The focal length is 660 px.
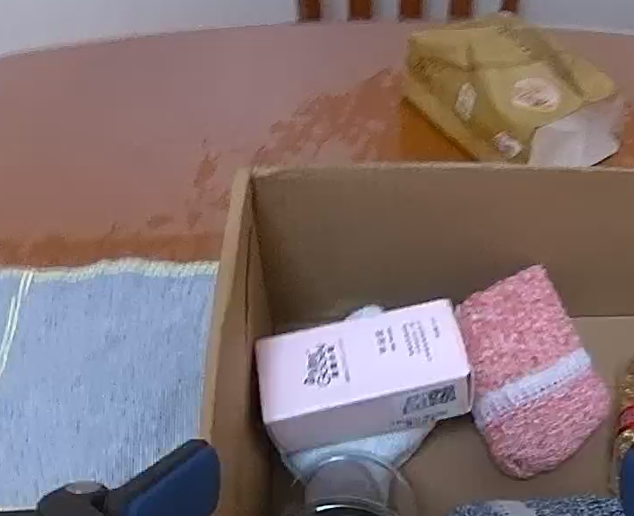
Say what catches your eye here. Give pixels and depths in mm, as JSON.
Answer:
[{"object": "cardboard box", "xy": [517, 221], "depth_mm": 281}]

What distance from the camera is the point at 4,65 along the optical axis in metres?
0.554

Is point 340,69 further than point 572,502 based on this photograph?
Yes

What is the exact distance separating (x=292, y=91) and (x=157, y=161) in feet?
0.384

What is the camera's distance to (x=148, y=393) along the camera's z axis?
318mm

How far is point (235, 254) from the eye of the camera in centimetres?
23.6

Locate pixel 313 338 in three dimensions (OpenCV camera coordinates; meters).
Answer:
(-0.001, 0.032, 0.261)

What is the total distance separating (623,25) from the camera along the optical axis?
3.519ft

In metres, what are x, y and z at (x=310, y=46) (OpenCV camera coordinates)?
(-0.009, -0.176, 0.530)

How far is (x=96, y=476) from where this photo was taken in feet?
0.946

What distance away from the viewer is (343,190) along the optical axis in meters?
0.271

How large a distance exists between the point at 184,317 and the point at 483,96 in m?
0.223

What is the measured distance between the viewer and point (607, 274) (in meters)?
0.306

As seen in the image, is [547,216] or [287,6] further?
[287,6]

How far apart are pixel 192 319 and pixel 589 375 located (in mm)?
202

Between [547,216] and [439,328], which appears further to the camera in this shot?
[547,216]

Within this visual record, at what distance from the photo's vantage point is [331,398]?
0.241 m

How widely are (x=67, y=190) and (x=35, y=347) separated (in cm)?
12.9
